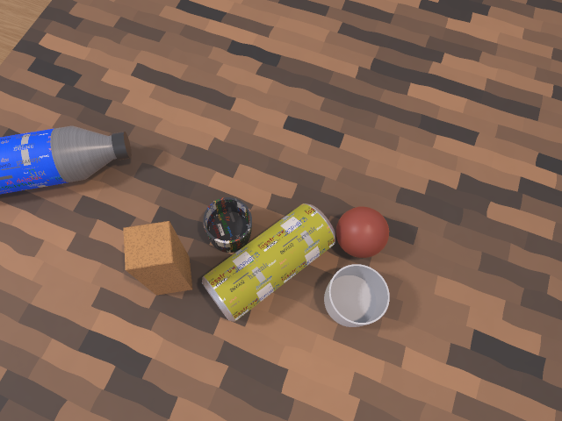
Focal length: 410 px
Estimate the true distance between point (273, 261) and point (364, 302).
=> 0.109 m
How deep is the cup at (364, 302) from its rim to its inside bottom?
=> 0.035 m
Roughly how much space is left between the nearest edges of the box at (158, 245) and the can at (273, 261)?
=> 0.013 m
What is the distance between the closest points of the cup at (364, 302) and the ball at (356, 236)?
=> 0.012 m
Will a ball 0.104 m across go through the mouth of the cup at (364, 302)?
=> Nope
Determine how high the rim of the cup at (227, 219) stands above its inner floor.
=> 0.032 m
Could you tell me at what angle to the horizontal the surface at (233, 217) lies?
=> 0 deg
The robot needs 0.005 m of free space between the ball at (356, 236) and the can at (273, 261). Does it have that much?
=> Nope
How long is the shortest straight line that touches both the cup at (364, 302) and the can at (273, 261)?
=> 0.024 m
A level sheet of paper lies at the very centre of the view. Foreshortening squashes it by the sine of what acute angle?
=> 68 deg
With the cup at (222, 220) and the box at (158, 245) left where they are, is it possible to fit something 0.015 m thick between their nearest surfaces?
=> Yep
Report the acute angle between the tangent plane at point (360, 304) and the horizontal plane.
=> 0 deg
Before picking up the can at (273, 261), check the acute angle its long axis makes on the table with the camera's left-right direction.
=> 39 deg
